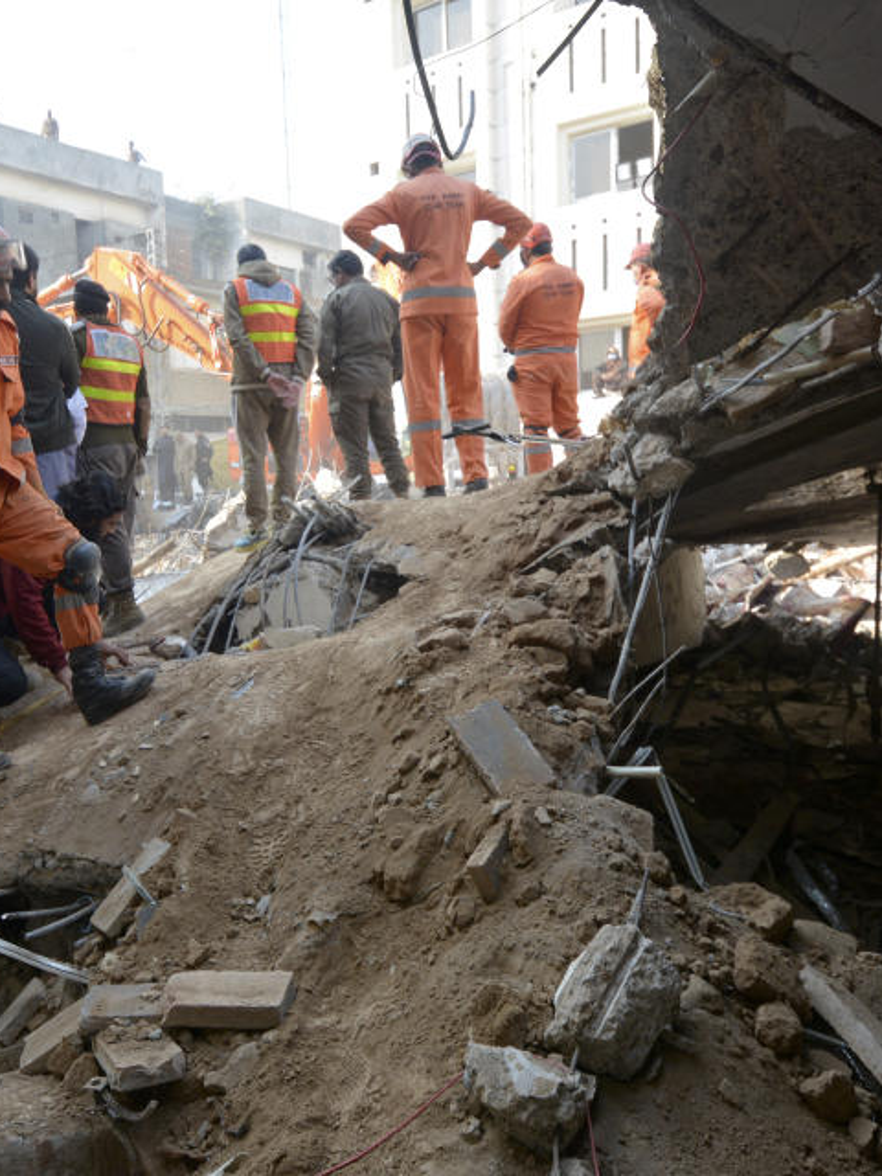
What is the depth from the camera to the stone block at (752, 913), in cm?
252.5
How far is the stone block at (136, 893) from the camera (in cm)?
315.6
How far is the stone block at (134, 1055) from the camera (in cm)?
243.6
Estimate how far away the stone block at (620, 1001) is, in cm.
199.0
